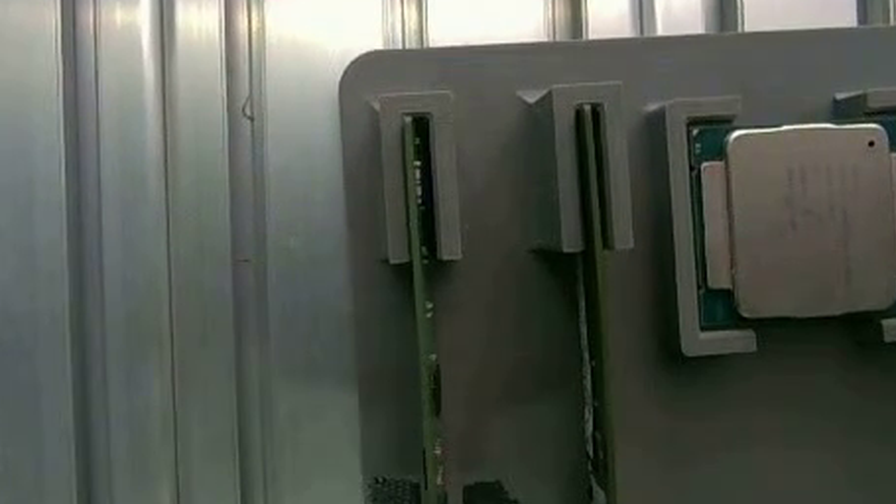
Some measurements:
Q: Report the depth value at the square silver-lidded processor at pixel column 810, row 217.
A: The camera is 17.2 centimeters from the square silver-lidded processor at pixel column 810, row 217.
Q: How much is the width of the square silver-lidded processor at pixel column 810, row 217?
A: Around 3.7 centimeters across.
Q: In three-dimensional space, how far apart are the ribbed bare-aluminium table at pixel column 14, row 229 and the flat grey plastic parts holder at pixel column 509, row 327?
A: Roughly 12.1 centimeters in a straight line.
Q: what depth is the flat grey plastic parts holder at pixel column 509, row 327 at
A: Approximately 18.3 centimeters.
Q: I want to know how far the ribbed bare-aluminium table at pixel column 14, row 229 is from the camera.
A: The ribbed bare-aluminium table at pixel column 14, row 229 sits about 18.6 centimeters away.
